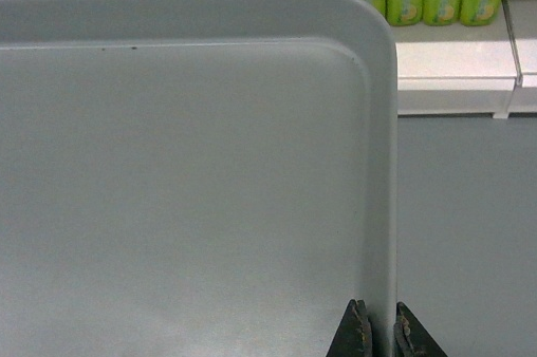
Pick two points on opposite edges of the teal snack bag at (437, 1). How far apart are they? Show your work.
Actual size: about 9.2 cm
Edge pixels: (424, 1), (460, 1)
Size in pixels = 460 - 424 = 36 px
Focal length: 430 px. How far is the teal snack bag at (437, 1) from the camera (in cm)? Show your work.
Distance = focal length * actual size / size in pixels = 430 * 9.2 / 36 = 109.9 cm
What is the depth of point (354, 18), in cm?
14.6
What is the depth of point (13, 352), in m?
0.12
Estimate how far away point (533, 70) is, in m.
1.03
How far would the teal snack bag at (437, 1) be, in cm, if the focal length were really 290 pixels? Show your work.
Distance = focal length * actual size / size in pixels = 290 * 9.2 / 36 = 74.1 cm
